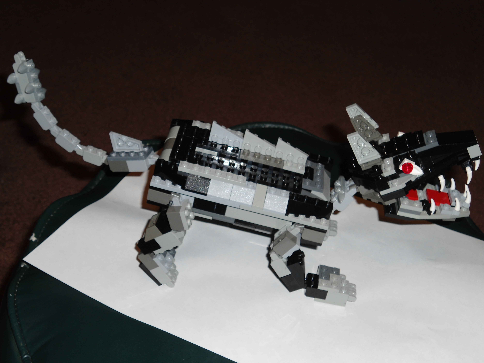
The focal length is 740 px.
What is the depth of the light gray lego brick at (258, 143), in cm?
53.4
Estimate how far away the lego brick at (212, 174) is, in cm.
51.8
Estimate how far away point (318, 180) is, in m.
0.540
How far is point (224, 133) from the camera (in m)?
0.532
